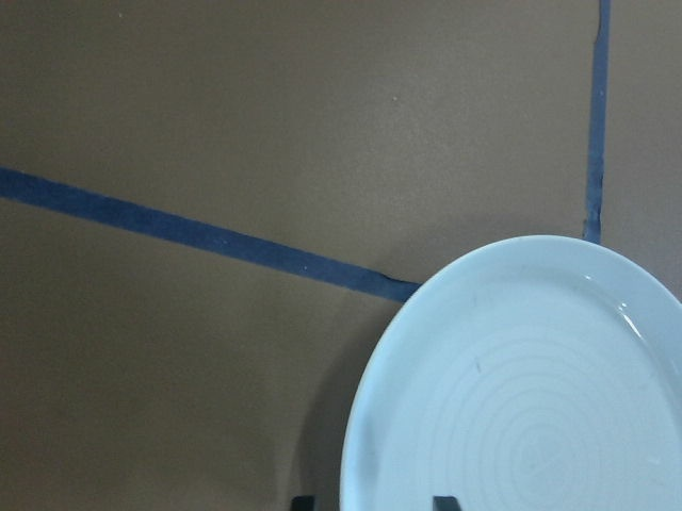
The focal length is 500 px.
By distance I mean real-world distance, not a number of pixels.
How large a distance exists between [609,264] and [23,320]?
0.755 feet

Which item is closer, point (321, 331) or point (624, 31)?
point (321, 331)

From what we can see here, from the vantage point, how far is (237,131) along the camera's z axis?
189 mm

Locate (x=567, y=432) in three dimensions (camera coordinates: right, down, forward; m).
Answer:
(0.097, 0.075, 0.212)

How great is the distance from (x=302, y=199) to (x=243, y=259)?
34 mm

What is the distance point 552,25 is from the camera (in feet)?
0.84

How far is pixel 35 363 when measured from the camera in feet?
0.51

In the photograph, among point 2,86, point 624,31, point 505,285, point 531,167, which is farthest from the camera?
point 624,31

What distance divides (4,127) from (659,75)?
313 millimetres

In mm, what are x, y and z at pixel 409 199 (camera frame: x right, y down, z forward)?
(29, -25, 211)

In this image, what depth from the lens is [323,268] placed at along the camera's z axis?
194 millimetres

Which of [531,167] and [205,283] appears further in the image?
[531,167]

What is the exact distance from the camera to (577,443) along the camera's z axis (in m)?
0.21

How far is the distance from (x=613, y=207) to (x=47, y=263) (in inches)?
9.73

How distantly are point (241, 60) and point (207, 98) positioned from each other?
0.073ft

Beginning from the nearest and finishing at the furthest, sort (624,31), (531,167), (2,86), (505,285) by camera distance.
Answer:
1. (2,86)
2. (505,285)
3. (531,167)
4. (624,31)

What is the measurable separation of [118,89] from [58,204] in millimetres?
46

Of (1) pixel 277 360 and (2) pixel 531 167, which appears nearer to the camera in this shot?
(1) pixel 277 360

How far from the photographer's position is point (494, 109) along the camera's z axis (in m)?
0.23

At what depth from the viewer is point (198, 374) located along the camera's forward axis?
0.17 meters

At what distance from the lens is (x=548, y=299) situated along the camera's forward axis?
8.57 inches

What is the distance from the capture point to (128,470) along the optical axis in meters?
0.16

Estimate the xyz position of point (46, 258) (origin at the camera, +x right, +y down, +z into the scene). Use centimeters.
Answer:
(-9.6, 0.0, 16.1)
